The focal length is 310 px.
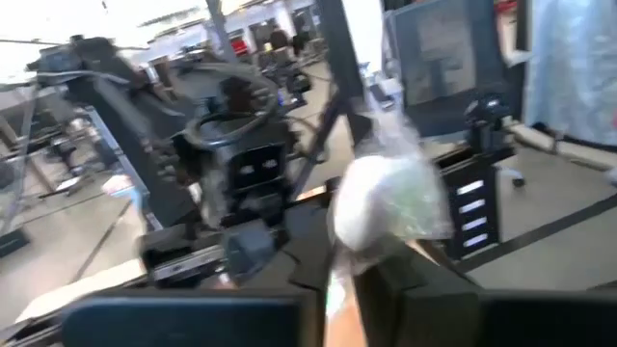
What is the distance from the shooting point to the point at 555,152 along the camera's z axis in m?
2.17

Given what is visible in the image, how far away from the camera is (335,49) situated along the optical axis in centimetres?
48.2

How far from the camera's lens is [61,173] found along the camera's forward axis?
4.67 meters

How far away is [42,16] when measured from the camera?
10.431 ft

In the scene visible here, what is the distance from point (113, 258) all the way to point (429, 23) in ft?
10.06

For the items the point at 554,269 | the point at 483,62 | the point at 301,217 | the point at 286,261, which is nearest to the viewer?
the point at 286,261

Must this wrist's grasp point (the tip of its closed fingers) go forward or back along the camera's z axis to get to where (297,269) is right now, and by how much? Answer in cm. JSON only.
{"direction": "back", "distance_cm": 4.4}

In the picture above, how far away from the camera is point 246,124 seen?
233 millimetres

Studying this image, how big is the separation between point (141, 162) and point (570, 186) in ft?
7.39

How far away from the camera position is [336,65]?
0.49 m

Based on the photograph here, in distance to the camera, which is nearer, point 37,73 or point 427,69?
point 37,73

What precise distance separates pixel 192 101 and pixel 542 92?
8.854 ft

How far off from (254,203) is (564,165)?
2.47 metres

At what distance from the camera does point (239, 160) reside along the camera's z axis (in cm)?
21.9

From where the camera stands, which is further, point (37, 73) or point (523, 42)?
point (523, 42)

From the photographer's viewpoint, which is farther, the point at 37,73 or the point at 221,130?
the point at 37,73

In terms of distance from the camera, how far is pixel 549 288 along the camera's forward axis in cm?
131.0

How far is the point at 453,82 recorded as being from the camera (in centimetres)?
208.3

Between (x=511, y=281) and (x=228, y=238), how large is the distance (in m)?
1.59

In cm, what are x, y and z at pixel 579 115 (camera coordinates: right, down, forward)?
(173.7, -39.4, 199.3)

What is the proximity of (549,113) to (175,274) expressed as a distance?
2752 mm

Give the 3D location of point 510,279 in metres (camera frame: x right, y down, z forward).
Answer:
(0.914, 0.471, 1.415)

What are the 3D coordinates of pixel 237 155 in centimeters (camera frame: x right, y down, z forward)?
(-5.1, -1.4, 21.6)

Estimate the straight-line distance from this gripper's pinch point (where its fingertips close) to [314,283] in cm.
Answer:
5.1

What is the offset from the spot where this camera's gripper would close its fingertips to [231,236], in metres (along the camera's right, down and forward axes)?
(-0.065, 0.023, 0.106)

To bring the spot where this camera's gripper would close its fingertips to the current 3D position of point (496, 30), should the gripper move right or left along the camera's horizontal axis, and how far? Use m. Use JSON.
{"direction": "right", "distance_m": 0.292}

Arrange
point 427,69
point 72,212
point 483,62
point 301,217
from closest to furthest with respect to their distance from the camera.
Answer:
point 301,217
point 483,62
point 427,69
point 72,212
